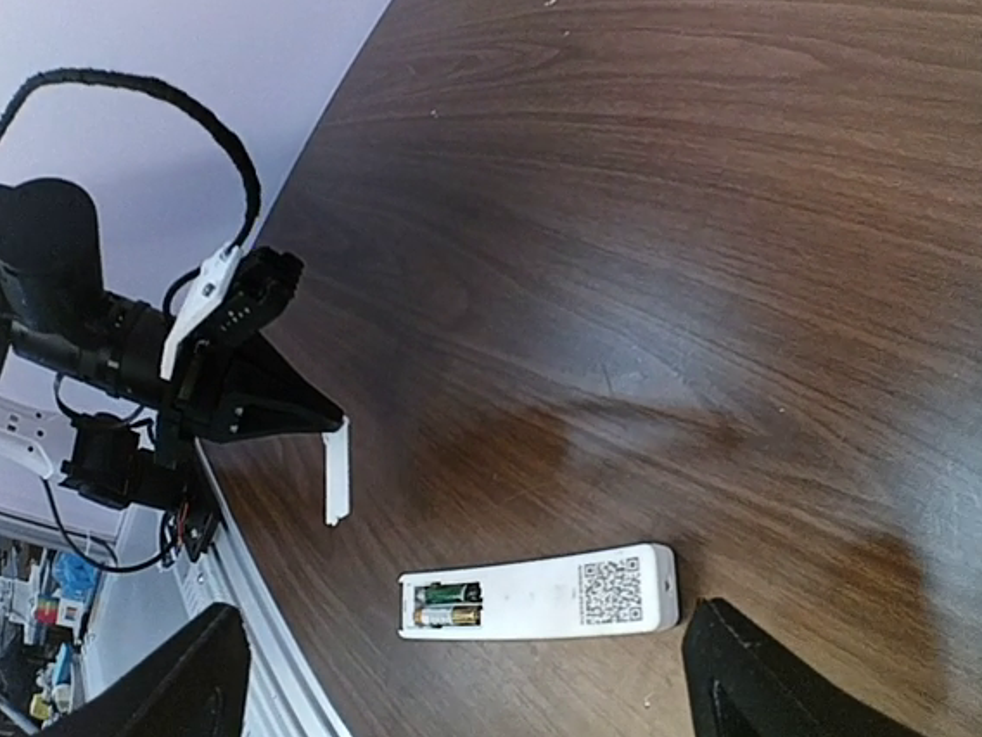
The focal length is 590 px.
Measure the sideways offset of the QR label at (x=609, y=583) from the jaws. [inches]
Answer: Right by 2.3 in
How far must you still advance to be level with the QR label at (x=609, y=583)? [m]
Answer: 0.092 m
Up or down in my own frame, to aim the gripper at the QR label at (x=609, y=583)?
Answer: Down
